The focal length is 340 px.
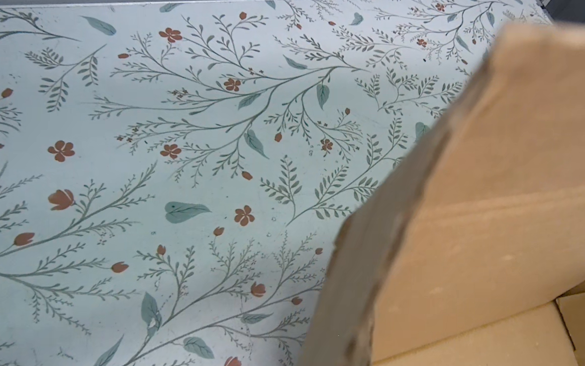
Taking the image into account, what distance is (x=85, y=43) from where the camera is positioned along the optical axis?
0.36m

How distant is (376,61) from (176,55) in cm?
21.7

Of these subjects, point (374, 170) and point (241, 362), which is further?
point (374, 170)

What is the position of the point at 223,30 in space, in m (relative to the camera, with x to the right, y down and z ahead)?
(-0.066, -0.148, 0.394)

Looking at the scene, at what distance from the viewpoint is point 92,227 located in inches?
11.08

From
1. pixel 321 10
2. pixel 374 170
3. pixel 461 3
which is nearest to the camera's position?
pixel 374 170

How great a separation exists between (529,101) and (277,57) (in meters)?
0.36

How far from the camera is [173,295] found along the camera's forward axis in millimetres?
264

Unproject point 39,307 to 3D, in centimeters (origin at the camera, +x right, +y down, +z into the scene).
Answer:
(-15.9, 7.8, 25.3)

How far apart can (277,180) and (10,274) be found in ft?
0.62

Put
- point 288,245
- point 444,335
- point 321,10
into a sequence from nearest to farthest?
point 444,335
point 288,245
point 321,10

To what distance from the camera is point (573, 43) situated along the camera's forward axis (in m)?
0.04

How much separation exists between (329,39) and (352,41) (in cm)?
2.9

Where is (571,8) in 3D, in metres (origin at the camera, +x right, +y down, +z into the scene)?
(0.527, -0.312, 0.573)

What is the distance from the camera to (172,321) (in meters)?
0.26

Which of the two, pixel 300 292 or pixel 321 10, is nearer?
pixel 300 292

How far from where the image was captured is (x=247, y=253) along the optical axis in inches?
11.23

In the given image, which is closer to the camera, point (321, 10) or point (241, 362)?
point (241, 362)

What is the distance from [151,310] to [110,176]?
0.11 meters

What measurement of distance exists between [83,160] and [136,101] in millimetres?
64

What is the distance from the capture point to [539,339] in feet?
0.84

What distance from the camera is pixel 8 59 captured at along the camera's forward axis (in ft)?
1.11

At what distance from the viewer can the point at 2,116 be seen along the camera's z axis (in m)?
0.31
